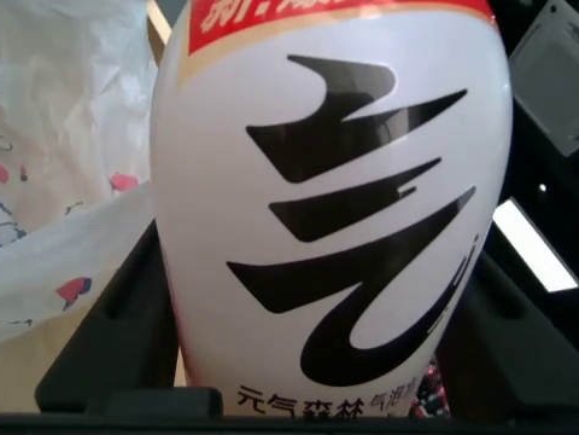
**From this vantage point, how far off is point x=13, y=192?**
0.269 m.

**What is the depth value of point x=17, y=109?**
0.299 m.

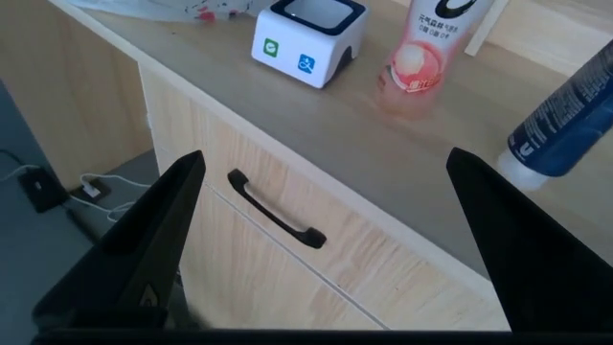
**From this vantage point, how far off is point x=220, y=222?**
0.443 m.

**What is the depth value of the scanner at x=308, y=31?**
0.319 m.

